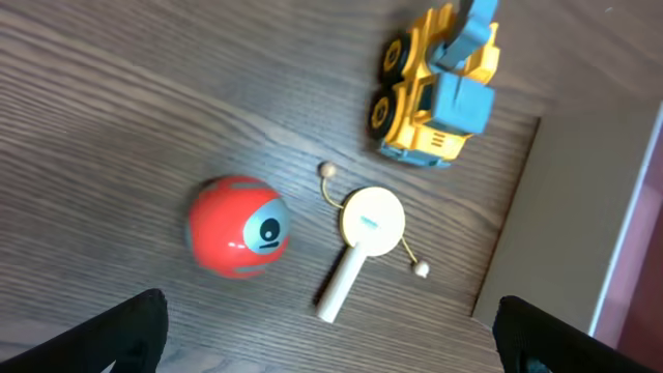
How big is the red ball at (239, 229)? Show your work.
Actual size ~ 5.6 cm
Endpoints: (239, 176), (239, 278)
Size in the image = 278 - 176 = 102 px
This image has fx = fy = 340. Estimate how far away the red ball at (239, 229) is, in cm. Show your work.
Distance = focal length * actual size / size in the image = 340 * 5.6 / 102 = 18.7 cm
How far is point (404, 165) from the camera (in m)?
0.26
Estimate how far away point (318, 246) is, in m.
0.25
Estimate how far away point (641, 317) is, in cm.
34.4
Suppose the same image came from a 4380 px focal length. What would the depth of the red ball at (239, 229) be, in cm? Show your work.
Distance = focal length * actual size / size in the image = 4380 * 5.6 / 102 = 240.5 cm
